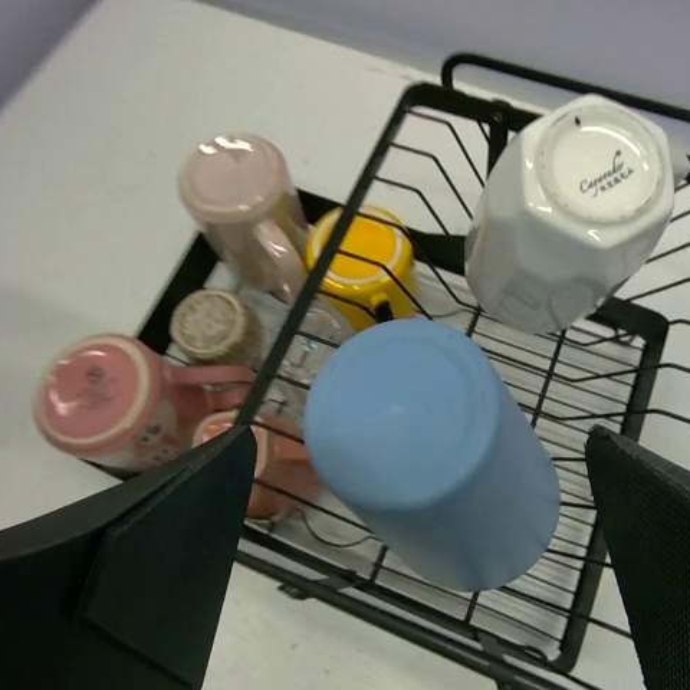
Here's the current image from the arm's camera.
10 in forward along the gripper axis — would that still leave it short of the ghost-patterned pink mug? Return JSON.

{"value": false}

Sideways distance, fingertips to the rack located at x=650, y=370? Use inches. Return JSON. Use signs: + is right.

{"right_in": 7.3}

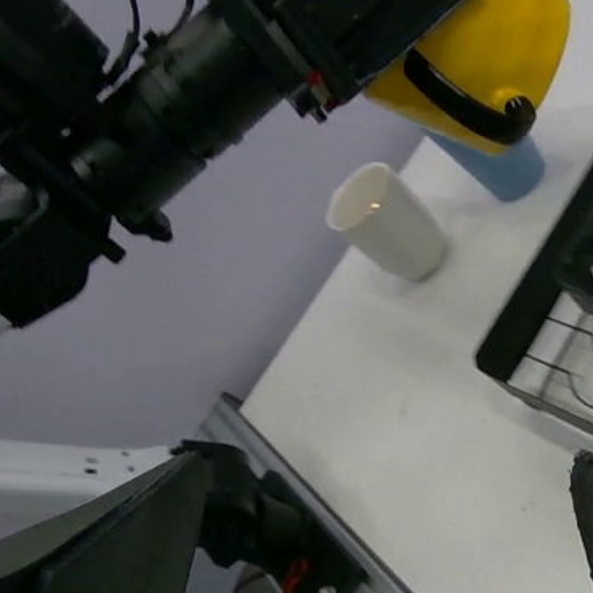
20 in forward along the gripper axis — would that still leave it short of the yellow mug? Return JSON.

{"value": false}

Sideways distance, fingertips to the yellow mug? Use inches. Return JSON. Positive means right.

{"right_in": 1.6}

